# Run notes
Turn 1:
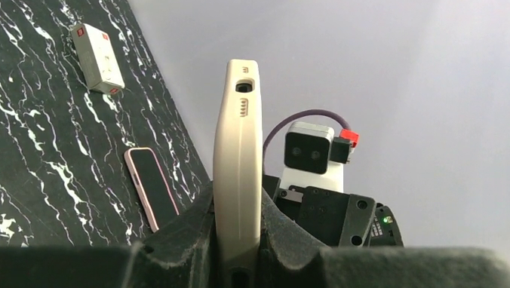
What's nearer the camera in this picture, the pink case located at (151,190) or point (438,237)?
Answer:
The pink case located at (151,190)
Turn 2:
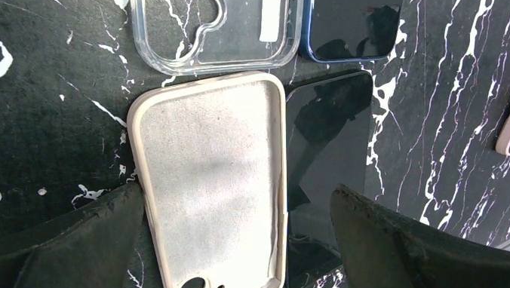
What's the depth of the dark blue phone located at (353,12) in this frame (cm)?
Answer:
17.0 cm
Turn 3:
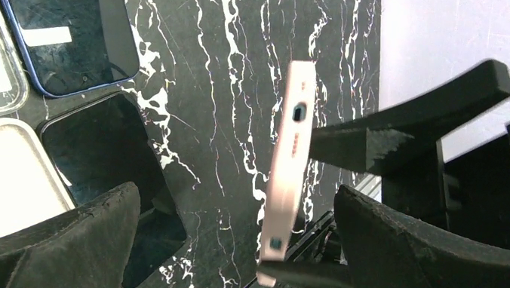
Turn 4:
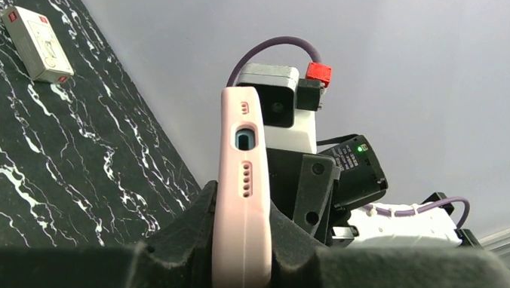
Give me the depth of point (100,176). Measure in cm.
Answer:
49.0 cm
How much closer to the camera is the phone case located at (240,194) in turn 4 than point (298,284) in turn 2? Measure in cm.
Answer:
15.9 cm
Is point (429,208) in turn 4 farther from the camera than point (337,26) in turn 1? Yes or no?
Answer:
No
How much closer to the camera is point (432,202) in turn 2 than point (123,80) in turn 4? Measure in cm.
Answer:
37.9 cm
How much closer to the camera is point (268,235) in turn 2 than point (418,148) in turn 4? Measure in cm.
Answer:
51.0 cm
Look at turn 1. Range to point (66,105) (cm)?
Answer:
46.0 cm
